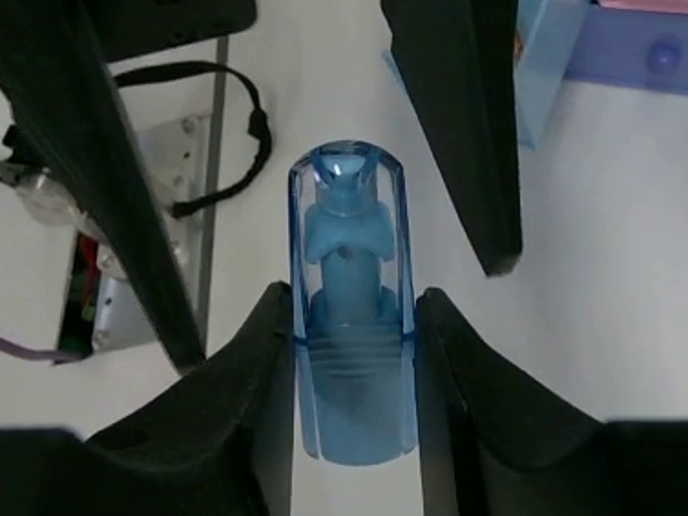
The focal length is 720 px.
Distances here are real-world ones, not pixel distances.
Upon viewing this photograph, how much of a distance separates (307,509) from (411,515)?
66mm

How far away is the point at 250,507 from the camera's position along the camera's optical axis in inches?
3.09

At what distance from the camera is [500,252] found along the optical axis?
0.145m

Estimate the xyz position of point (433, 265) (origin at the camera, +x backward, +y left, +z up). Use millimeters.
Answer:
(-479, -60, -4)

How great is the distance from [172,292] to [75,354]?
17.98 inches

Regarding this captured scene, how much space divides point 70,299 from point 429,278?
0.971 ft

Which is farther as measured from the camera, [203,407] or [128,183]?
[128,183]

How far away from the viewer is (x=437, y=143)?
6.22 inches

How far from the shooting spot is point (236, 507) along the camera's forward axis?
0.070 m

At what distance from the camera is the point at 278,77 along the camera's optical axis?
612 mm

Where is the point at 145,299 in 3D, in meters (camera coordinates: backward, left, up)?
(-0.129, 0.035, -0.007)

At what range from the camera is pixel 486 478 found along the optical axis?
62 millimetres

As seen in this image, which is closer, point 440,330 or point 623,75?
point 440,330

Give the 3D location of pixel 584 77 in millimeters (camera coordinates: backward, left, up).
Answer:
(-488, -169, 127)

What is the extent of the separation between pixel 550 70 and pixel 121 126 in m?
0.319

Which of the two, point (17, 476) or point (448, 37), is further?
point (448, 37)

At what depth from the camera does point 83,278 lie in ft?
1.934

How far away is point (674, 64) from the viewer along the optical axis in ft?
1.408

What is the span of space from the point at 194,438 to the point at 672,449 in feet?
0.176

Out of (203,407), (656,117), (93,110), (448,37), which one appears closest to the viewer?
(203,407)

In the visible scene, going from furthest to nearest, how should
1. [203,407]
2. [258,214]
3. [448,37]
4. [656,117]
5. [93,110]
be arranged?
[258,214] → [656,117] → [448,37] → [93,110] → [203,407]

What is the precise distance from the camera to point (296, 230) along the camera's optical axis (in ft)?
0.430

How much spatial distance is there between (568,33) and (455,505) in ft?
1.211
